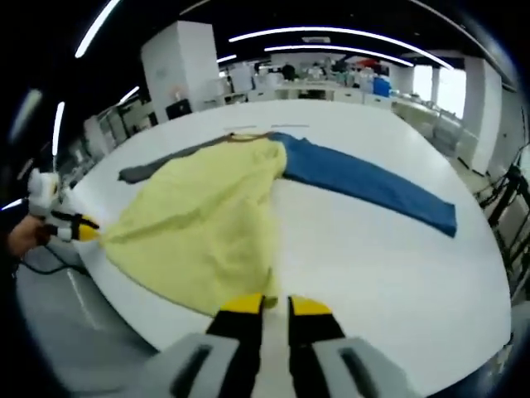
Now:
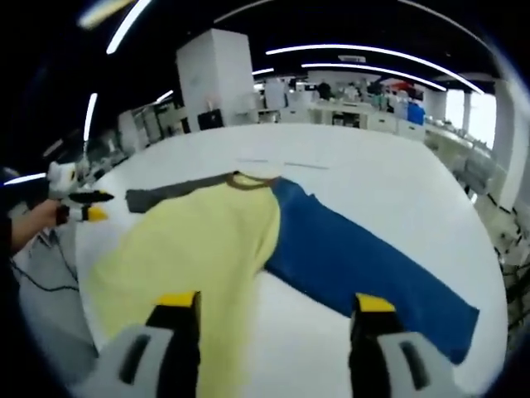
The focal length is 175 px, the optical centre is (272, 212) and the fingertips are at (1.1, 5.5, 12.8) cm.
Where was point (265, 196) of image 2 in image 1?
[265, 142]
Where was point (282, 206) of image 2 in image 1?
[283, 145]
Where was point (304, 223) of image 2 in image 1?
[304, 153]
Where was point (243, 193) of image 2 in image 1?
[245, 144]
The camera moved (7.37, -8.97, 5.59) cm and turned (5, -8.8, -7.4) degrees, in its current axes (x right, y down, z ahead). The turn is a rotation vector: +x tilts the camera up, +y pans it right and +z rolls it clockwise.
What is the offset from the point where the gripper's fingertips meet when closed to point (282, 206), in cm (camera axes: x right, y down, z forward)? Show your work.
In image 1: (283, 145)
Lens distortion: too large to triangulate
Depth by eye ≈ 28.2 cm
Right of the camera ≈ 1.7 cm
Down from the camera ≈ -1.1 cm
Offset = (right, down, depth) - fingertips = (1.7, -1.1, 28.2) - (1.1, 5.5, 12.8) = (0.6, -6.6, 15.4) cm
Would closing now pinch that exact spot? no
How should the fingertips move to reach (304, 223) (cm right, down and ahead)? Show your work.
In image 1: (304, 153)
Lens distortion: too large to triangulate
Depth by eye ≈ 25.1 cm
Right of the camera = (x - centre x) × depth / focal length = (304 - 272) × 25.1 / 175 = 4.6 cm
Down from the camera = (y - centre y) × depth / focal length = (223 - 212) × 25.1 / 175 = 1.6 cm
Offset = (right, down, depth) - fingertips = (4.6, 1.6, 25.1) - (1.1, 5.5, 12.8) = (3.5, -3.9, 12.3) cm
Would closing now pinch that exact spot? no
